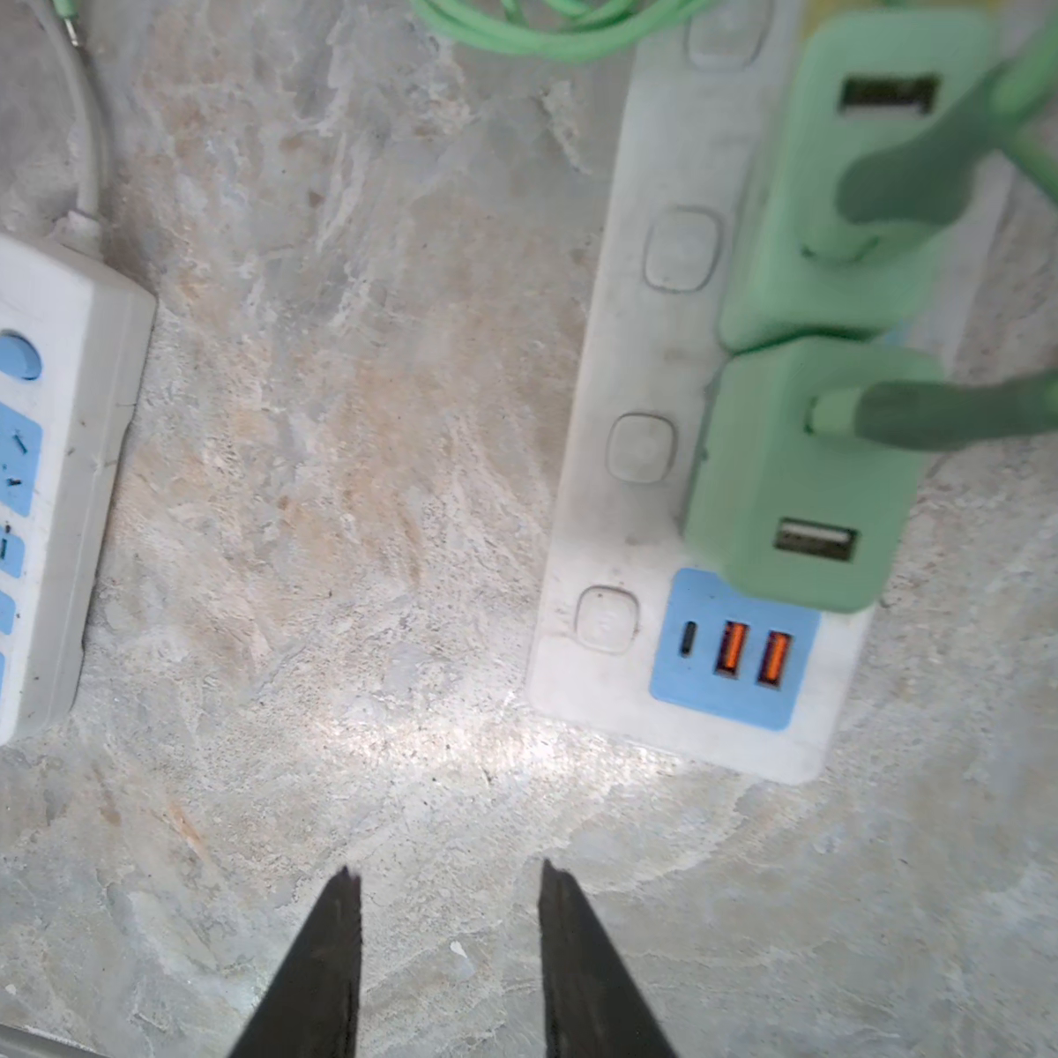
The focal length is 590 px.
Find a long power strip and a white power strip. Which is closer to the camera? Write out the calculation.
Long power strip: pixel (711, 75), depth ≈ 13.0 cm
White power strip: pixel (59, 332), depth ≈ 20.4 cm
Depths: 13.0 < 20.4
Closer: long power strip
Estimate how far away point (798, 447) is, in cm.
9.7
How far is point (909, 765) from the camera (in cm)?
17.3
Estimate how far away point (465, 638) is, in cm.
20.9
